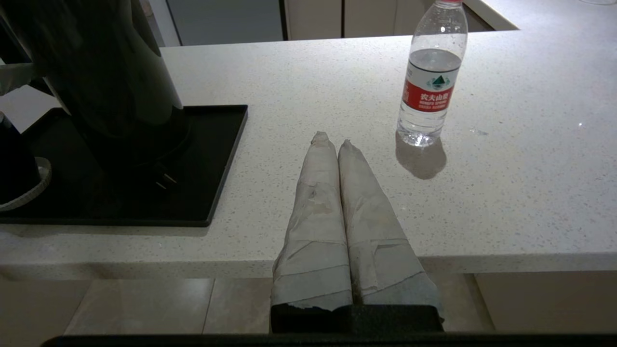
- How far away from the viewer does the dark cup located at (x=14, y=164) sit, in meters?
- 0.380 meters.
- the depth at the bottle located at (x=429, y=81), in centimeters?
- About 36.5 centimeters from the camera.
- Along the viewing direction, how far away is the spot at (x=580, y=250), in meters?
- It's 0.316 meters away.
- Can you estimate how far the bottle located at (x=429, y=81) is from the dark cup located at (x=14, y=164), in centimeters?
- Approximately 51.8 centimeters.
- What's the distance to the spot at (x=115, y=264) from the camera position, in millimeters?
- Its depth is about 335 millimeters.
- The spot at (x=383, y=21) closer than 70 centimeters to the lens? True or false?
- false
